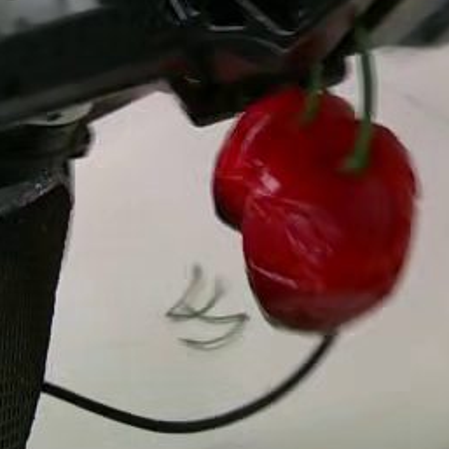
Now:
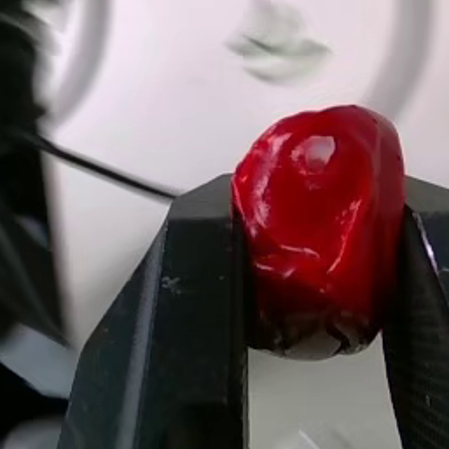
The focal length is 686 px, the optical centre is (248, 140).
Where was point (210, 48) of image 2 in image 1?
[142, 306]
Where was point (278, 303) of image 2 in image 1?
on the gripper
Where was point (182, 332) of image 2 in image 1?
on the gripper
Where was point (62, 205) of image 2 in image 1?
out of view
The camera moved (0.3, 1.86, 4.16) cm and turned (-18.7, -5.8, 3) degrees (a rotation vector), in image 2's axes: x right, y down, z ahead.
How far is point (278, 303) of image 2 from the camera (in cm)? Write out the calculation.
Match in image 1: it moves with the camera, so can't triangulate
Estimated depth ≈ 7.3 cm
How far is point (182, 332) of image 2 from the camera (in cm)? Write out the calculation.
Match in image 1: it moves with the camera, so can't triangulate
Estimated depth ≈ 6.1 cm
